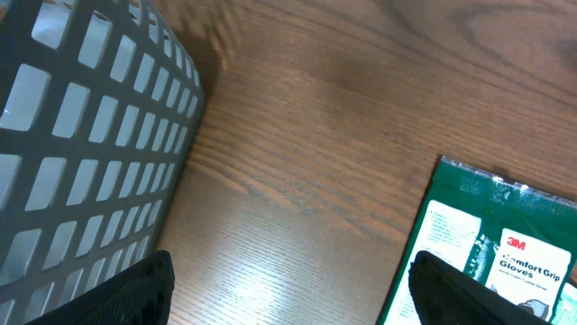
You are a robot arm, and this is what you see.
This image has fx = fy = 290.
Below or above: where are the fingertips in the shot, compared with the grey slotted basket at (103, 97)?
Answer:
Below.
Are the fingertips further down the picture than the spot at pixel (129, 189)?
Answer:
Yes.
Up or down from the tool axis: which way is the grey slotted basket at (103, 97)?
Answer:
Up.
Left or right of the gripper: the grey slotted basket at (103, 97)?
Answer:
Left.
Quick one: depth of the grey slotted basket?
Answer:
Approx. 156 millimeters.
